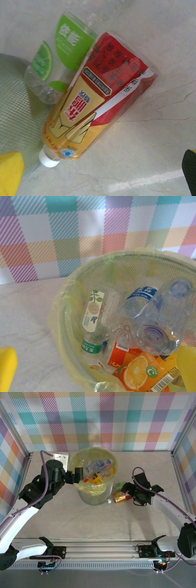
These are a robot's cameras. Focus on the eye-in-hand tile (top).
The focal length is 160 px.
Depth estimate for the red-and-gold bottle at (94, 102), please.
15.0 cm
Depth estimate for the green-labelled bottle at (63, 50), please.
17.0 cm
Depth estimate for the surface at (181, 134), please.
18.1 cm
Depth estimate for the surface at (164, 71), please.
18.3 cm
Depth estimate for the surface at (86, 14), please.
21.7 cm
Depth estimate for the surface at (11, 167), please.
8.1 cm
